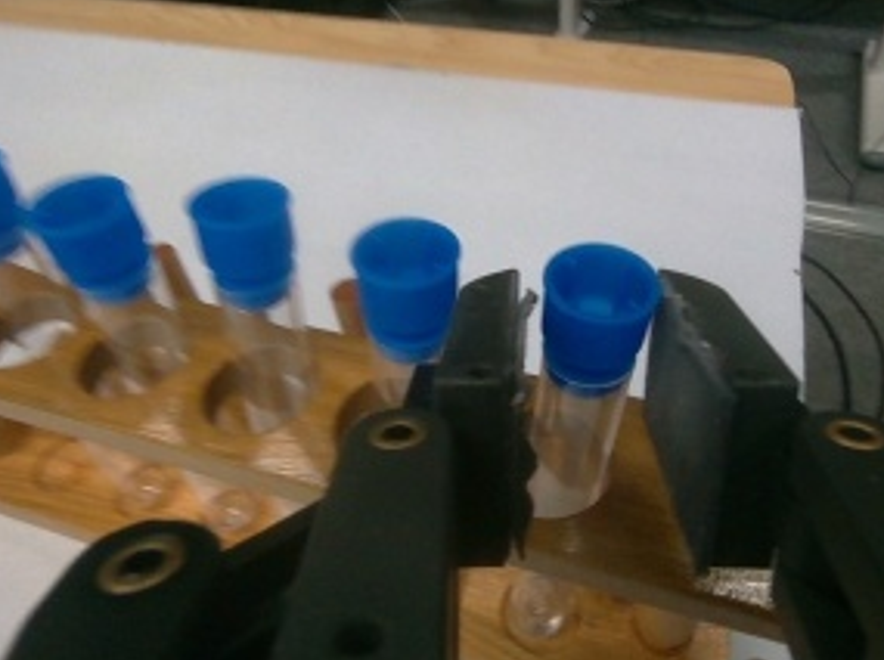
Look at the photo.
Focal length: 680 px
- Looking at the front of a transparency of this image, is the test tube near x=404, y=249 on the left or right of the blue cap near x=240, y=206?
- right
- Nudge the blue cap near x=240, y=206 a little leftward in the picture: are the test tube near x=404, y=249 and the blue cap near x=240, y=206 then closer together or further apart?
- further apart
